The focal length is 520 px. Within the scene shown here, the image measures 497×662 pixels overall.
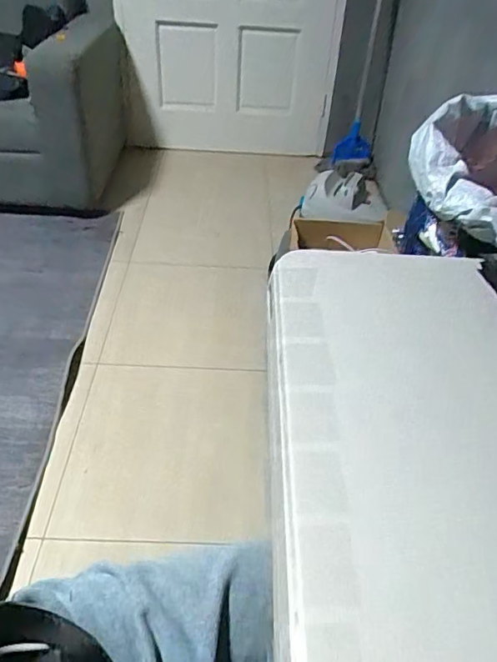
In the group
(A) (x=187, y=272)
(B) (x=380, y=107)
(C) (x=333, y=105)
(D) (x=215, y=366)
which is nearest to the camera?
(D) (x=215, y=366)

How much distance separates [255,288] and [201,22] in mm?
1369

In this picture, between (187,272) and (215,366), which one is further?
(187,272)

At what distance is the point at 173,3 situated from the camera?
223.3cm

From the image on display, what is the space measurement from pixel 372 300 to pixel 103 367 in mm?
1093

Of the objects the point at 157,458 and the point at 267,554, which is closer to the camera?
the point at 267,554

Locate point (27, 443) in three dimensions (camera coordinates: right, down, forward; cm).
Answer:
(-51.9, 26.6, 122.9)

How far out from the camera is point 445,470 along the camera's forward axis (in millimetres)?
368

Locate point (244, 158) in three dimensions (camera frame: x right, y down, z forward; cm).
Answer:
(-2.0, -90.2, 273.3)

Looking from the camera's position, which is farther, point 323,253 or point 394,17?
point 394,17

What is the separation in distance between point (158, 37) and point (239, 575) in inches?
97.89

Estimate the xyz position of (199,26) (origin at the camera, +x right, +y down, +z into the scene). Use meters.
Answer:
(-0.222, -1.385, 2.372)

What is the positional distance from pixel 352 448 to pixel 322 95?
259.6cm

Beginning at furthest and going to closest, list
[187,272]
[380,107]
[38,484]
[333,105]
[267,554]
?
[333,105] > [380,107] > [187,272] > [38,484] > [267,554]

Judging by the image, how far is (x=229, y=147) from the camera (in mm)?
2691

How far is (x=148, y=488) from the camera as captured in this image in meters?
1.165

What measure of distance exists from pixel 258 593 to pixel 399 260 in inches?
13.82

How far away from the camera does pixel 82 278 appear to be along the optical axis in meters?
1.725

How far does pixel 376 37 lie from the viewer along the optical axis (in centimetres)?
211.2

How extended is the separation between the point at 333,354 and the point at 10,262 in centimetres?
164.9

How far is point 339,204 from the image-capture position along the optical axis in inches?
62.03

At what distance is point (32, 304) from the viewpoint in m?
1.617

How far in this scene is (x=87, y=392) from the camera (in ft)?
4.499
